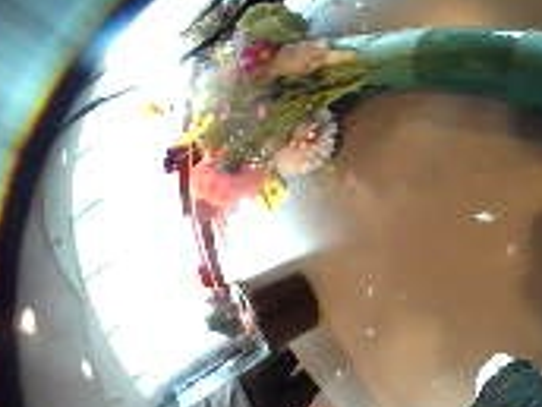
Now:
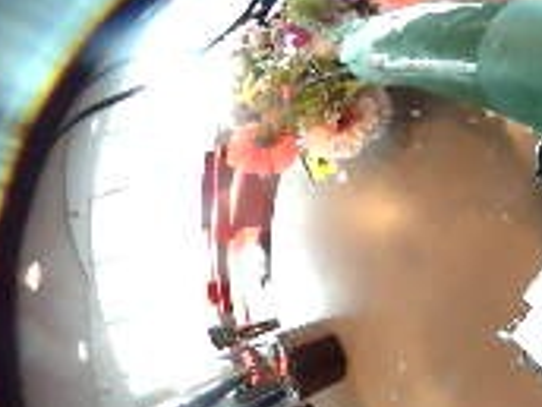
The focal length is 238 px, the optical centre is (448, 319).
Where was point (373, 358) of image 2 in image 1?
[343, 292]
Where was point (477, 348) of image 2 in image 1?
[457, 251]
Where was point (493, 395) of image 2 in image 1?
[484, 314]
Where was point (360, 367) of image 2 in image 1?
[334, 312]
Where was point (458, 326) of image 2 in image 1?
[430, 225]
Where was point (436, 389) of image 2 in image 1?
[415, 317]
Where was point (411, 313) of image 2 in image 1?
[374, 224]
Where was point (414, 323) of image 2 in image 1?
[379, 235]
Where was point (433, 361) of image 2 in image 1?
[406, 280]
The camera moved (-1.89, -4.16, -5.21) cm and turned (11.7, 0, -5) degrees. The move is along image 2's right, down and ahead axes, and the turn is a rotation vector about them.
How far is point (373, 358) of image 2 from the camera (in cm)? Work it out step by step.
Match in image 1: (343, 292)
Lens distortion: too large to triangulate
Depth ≈ 32.5 cm
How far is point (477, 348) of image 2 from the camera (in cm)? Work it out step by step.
Match in image 1: (457, 251)
Lens distortion: small
Without the rotation = (457, 251) rotated by (-11.7, 0, 5) degrees = (460, 302)
Parallax in y = 302 − 348 = -46 px
Pixels from centre = 302 − 319 = -17 px
Depth = (focal length × move down − pixels from centre × move ahead) ÷ parallax = (238 × (-4.16) − (-17) × (-5.21)) ÷ (-46) = (-990.08 − 88.57) ÷ (-46) = -1078.65 ÷ (-46) = 23.4 cm
